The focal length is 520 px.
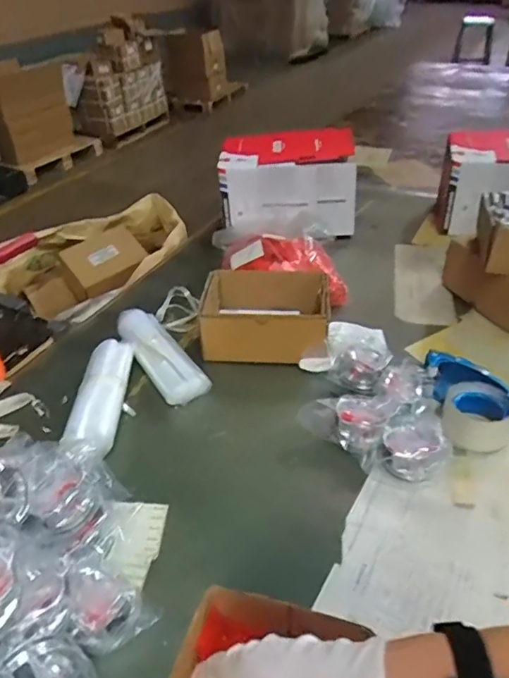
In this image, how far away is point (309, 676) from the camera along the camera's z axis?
0.319 m

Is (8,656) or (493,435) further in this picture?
(493,435)

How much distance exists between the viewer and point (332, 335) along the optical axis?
807mm

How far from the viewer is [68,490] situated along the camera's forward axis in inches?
21.99

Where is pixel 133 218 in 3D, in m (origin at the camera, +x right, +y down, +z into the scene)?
(-0.379, -0.377, 1.644)

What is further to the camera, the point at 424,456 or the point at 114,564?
the point at 424,456

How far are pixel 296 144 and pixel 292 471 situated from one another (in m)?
0.742

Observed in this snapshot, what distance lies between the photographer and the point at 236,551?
0.610 metres

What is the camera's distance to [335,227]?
1.124 metres

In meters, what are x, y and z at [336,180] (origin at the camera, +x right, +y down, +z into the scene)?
(0.165, -0.318, 1.053)

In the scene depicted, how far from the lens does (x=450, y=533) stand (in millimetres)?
597

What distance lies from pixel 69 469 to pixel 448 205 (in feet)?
3.042

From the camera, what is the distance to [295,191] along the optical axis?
1.092 m

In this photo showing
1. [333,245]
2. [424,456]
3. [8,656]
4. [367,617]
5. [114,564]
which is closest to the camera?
[8,656]

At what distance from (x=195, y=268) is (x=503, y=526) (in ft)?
2.666

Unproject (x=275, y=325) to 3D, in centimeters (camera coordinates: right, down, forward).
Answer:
(3.2, -2.1, 79.6)

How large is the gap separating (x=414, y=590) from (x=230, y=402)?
34.7 centimetres

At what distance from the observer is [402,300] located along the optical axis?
0.949 meters

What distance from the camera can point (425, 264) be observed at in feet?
3.465

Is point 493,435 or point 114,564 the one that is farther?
point 493,435

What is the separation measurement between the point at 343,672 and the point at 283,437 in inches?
16.08

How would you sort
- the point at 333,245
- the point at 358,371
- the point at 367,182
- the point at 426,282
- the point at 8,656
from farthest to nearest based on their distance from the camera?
the point at 367,182
the point at 333,245
the point at 426,282
the point at 358,371
the point at 8,656

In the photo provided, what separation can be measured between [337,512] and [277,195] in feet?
2.309
